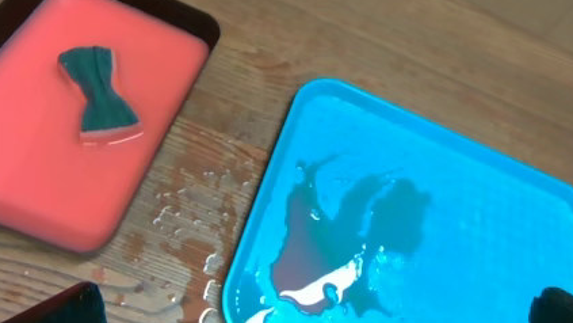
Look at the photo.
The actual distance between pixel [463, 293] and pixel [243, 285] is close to 9.2 inches.
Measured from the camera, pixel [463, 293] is 17.9 inches away.
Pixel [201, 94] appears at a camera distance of 18.6 inches.
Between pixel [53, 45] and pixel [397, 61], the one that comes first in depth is pixel [53, 45].
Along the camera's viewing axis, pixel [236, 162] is 17.8 inches out.
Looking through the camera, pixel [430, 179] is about 19.7 inches away.
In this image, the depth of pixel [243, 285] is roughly 15.9 inches.
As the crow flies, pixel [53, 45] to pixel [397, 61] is 15.5 inches.
